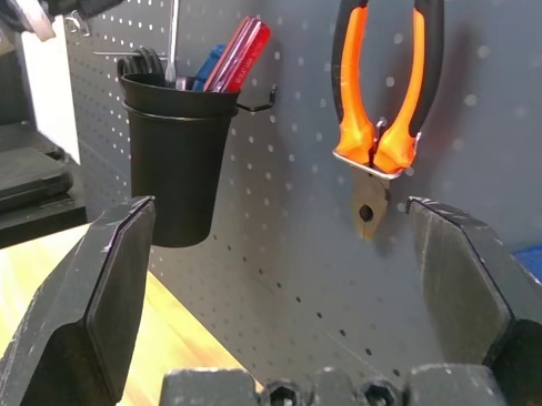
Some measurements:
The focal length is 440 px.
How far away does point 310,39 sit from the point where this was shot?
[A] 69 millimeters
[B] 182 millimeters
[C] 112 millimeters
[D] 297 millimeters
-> D
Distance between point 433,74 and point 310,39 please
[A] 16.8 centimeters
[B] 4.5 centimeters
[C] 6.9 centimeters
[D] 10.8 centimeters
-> D
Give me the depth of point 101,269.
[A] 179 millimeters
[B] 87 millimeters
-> B
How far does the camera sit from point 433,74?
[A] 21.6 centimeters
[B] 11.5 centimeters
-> A
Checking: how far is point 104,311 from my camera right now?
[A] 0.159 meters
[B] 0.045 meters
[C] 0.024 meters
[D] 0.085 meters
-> D
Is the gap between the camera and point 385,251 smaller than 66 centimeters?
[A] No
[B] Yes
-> B
